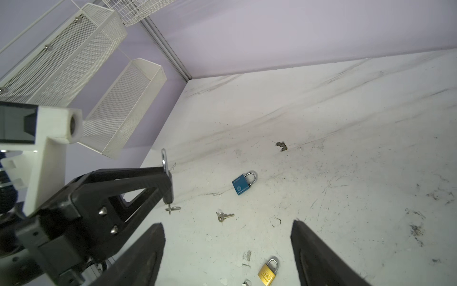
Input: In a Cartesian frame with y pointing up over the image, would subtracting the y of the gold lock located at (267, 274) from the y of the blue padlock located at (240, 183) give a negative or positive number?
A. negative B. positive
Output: B
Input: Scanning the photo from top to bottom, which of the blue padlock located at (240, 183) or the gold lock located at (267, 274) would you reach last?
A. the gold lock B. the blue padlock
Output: A
